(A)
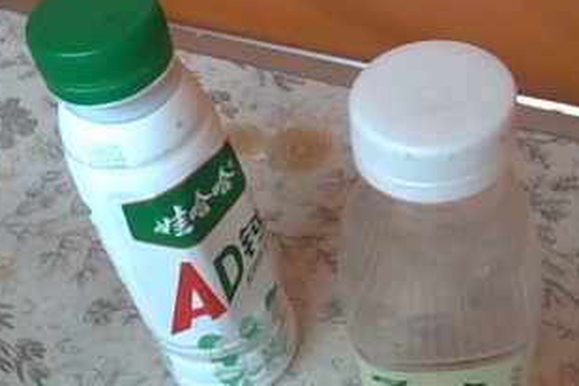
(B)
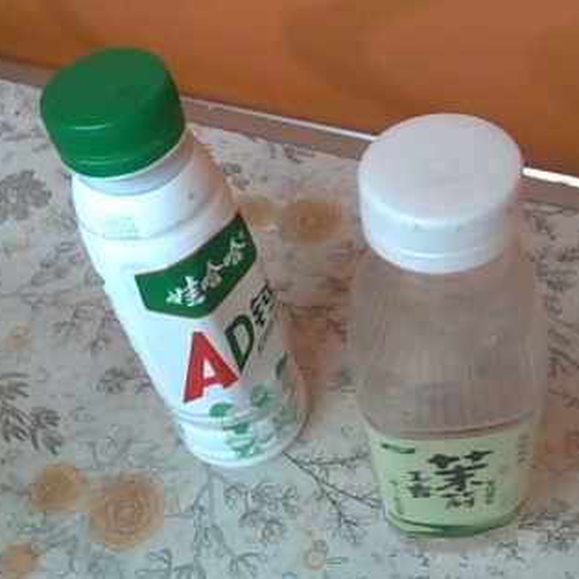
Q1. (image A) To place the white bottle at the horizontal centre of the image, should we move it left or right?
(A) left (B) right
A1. B

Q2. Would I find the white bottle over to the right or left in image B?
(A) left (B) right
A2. A

